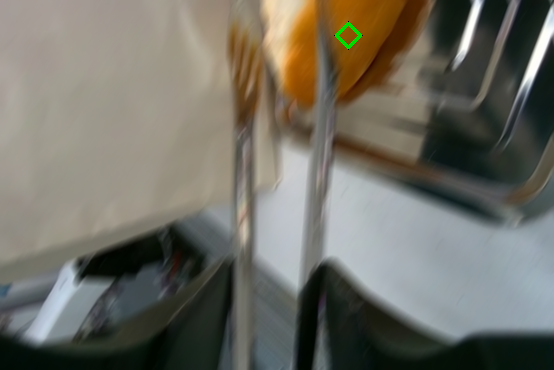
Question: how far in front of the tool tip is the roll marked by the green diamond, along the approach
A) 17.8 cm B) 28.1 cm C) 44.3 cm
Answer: A) 17.8 cm

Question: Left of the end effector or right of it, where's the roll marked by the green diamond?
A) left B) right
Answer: B) right

